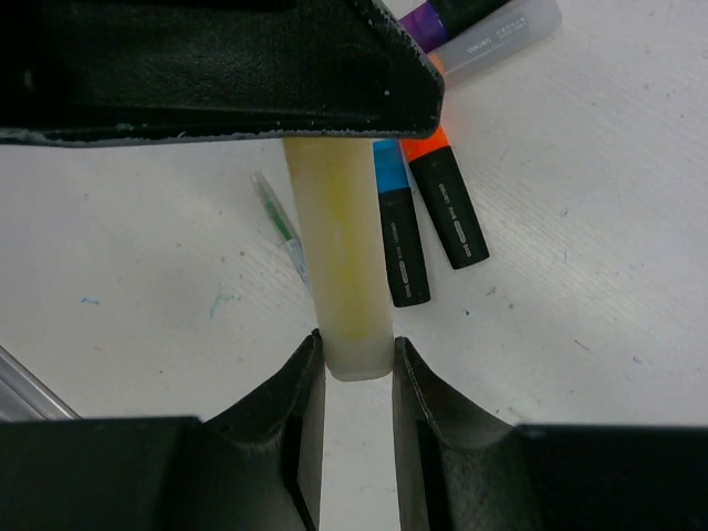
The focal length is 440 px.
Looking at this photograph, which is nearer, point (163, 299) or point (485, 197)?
point (485, 197)

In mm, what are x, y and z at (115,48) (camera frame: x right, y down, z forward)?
(-42, -38, 73)

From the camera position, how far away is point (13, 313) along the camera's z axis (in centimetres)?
34.6

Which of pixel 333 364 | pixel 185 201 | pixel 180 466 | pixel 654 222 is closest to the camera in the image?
pixel 180 466

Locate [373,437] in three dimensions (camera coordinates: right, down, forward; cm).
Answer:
(0.7, 11.2, 29.6)

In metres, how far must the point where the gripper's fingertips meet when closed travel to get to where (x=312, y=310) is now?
0.153

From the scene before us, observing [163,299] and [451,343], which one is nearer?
[451,343]

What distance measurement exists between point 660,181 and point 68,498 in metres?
0.306

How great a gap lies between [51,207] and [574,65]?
0.384m

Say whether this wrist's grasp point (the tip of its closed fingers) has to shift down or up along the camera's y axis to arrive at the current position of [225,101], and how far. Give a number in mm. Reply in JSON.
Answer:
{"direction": "up", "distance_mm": 49}

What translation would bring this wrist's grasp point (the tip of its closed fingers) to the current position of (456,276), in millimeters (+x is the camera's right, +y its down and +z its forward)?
(61, -16, 130)

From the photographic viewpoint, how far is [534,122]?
0.870ft

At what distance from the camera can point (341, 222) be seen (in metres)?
0.118

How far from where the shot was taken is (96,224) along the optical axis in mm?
327

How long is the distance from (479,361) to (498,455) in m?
0.249

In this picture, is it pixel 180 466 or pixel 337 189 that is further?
pixel 337 189

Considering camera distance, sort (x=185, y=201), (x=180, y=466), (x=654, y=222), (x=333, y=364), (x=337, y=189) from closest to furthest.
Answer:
(x=180, y=466)
(x=337, y=189)
(x=333, y=364)
(x=654, y=222)
(x=185, y=201)

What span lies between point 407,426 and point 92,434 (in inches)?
2.92

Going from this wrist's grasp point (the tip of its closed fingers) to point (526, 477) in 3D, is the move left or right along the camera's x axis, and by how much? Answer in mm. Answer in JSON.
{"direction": "right", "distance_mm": 16}

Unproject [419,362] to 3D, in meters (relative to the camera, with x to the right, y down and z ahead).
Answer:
(0.015, 0.024, 0.116)

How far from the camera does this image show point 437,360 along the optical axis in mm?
285

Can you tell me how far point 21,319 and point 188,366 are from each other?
152mm

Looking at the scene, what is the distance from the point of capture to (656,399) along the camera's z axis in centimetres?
26.1

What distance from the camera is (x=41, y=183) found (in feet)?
1.099

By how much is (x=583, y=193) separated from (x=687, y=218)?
0.196ft

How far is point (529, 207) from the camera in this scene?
26.9cm

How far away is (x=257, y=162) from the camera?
11.83 inches
